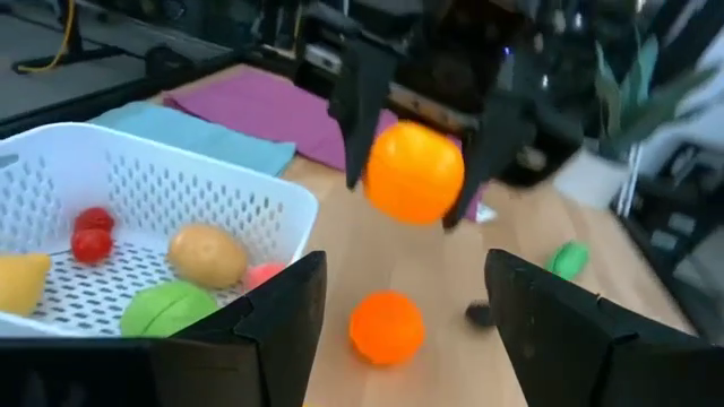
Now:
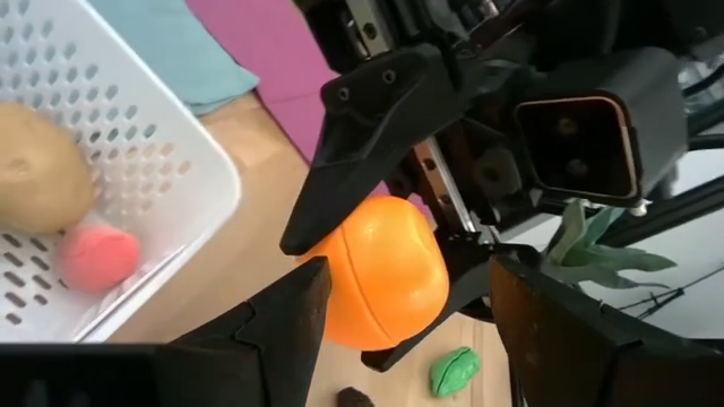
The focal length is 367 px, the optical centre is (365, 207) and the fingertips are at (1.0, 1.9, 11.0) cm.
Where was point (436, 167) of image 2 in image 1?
[421, 104]
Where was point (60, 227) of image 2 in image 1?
[237, 279]
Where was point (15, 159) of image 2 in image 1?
[205, 245]
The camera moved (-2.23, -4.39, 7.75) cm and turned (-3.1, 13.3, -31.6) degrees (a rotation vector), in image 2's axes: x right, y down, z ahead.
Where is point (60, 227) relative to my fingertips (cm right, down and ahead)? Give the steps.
Same point in image 1: (237, 279)
Lens distortion: small
With the camera's turn undone = (237, 279) rotated by (3.1, -13.3, 31.6) degrees = (119, 155)
Shift in y = 155 - 227 = -72 px
Pixels from centre = 155 - 207 = -52 px
Depth = (focal length * move down - pixels from centre * move ahead) / shift = (367 * (-4.39) - (-52) * 7.75) / (-72) = (-1611.13 - (-403)) / (-72) = -1208.13 / (-72) = 16.8 cm
Right of the camera: about -14.2 cm
Down from the camera: about 1.0 cm
From the fingertips = (right, down, depth) - fingertips = (-14.2, 1.0, 16.8) - (1.0, 1.9, 11.0) = (-15.2, -0.9, 5.8) cm
Would the fingertips close on that exact spot? no
